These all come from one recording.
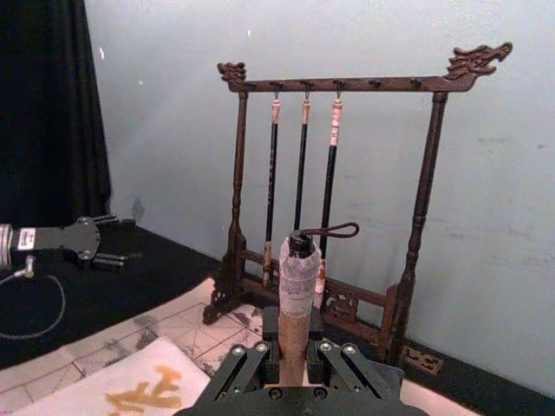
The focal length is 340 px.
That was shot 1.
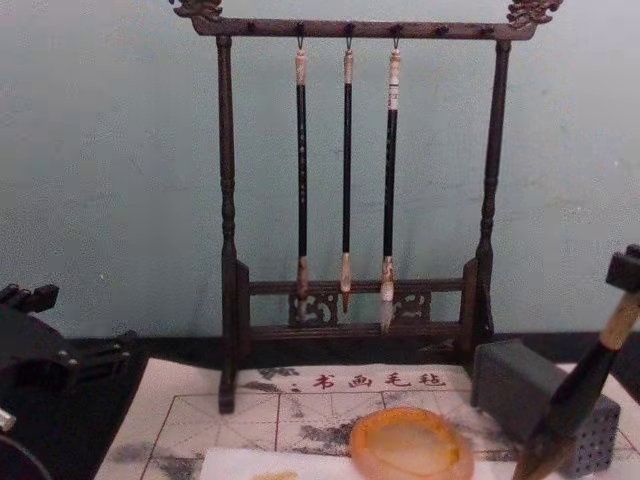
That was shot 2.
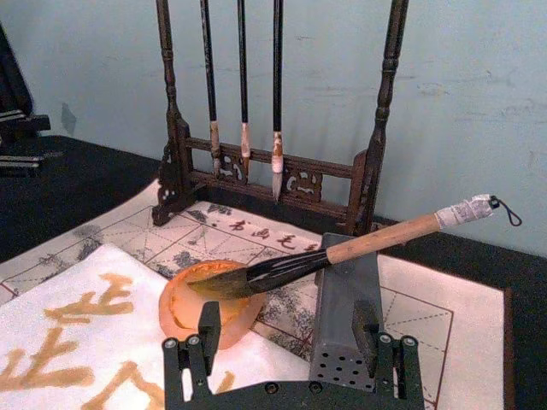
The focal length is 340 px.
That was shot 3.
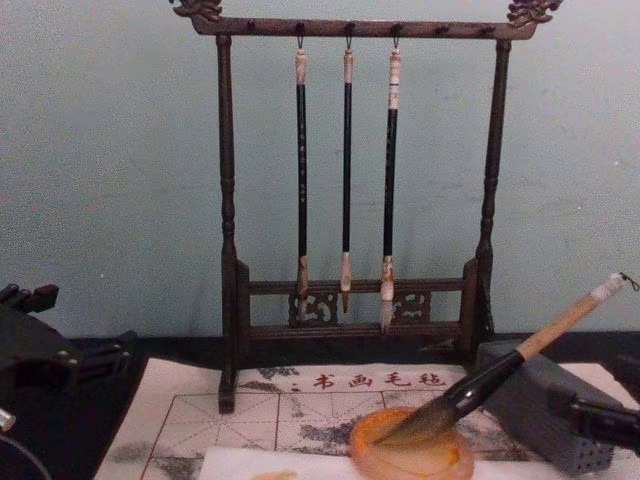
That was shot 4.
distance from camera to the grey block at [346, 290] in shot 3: 24.2 centimetres.
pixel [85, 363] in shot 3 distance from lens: 26.5 centimetres.
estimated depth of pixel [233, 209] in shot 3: 47.7 centimetres.
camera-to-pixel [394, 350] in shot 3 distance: 13.6 centimetres.
